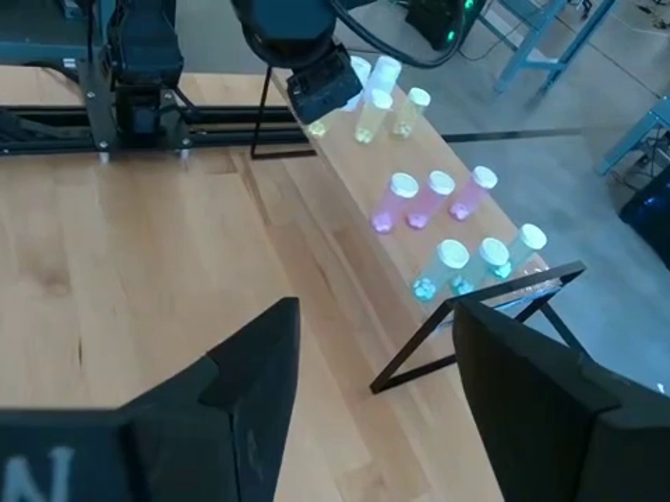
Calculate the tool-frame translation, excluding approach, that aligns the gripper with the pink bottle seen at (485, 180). Right 154 millimetres, down 47 millimetres.
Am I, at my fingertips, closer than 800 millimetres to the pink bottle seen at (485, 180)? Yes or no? Yes.
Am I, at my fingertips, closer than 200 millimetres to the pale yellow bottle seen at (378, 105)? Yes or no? No.
